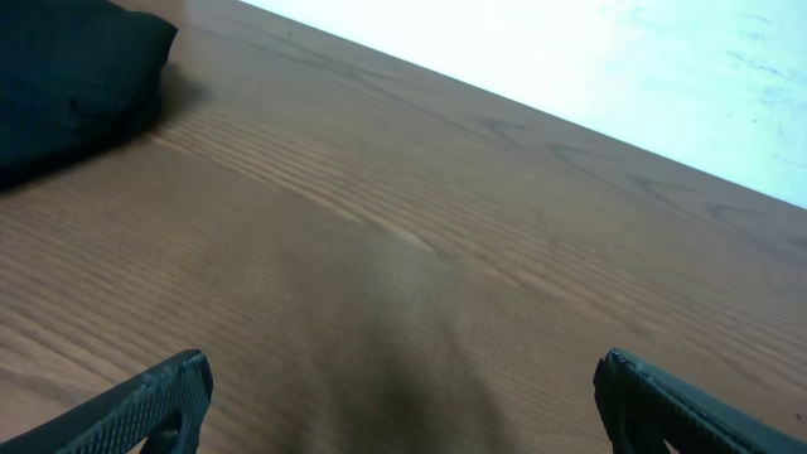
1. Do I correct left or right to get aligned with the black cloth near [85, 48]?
left
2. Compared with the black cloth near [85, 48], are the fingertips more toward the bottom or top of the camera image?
Bottom.
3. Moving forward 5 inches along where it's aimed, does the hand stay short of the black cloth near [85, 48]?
Yes.
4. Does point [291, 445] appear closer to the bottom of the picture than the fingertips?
Yes.
